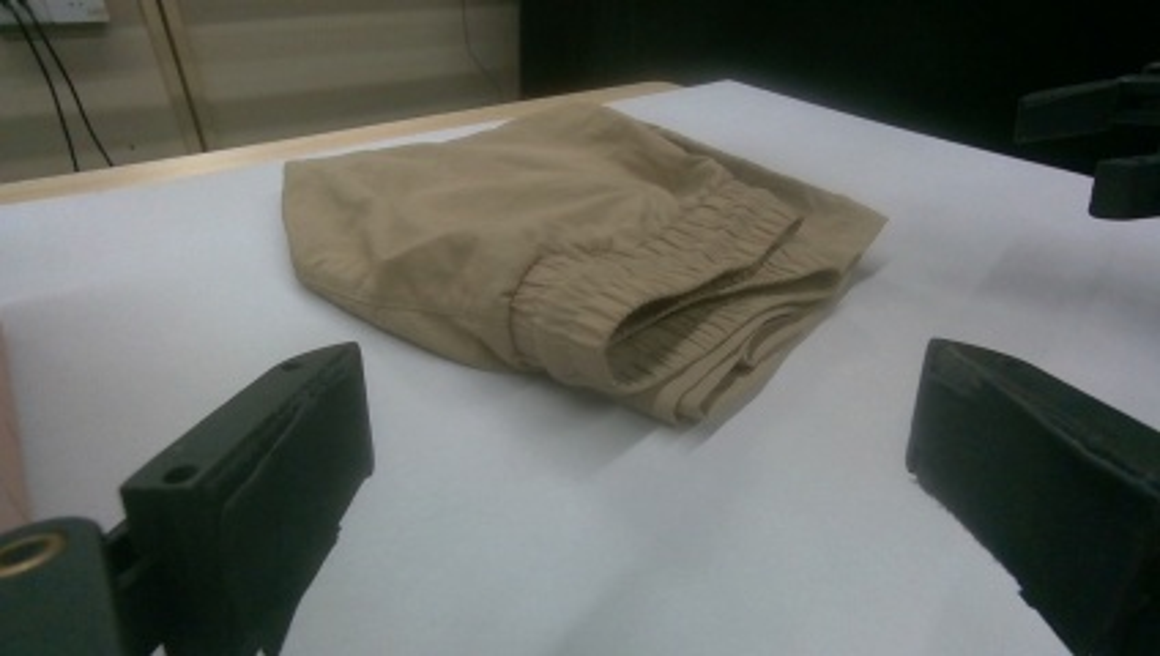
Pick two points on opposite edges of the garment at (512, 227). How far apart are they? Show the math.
Real size ~ 27.3 cm
Edge pixels: (313, 161), (809, 327)
Size in pixels = sqrt((809 - 313)**2 + (327 - 161)**2) = 523 px
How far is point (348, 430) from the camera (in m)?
0.086
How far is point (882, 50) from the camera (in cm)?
91.4
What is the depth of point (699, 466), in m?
0.204
